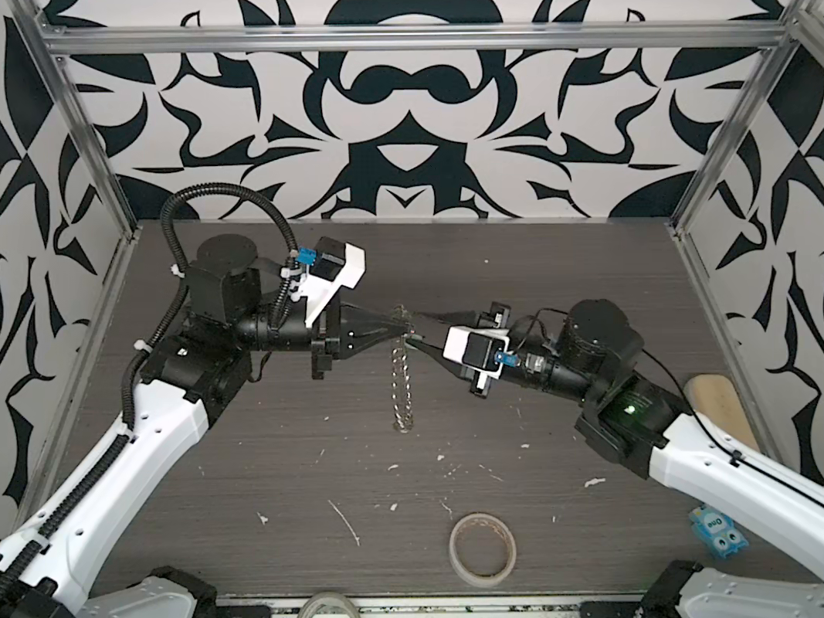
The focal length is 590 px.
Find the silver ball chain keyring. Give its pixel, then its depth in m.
(402, 405), 0.655 m
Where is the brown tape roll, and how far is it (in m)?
(462, 572), 0.792 m
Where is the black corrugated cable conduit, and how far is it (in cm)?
(110, 455), 46.3 cm
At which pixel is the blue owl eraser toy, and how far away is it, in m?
(724, 538), 0.823 m
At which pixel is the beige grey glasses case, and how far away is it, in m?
(711, 395), 0.935 m
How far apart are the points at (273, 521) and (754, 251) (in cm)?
93.5
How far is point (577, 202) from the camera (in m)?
1.24
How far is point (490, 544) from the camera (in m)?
0.83
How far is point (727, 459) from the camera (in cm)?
50.3
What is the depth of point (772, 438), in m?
0.98
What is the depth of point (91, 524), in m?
0.43
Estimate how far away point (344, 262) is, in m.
0.55
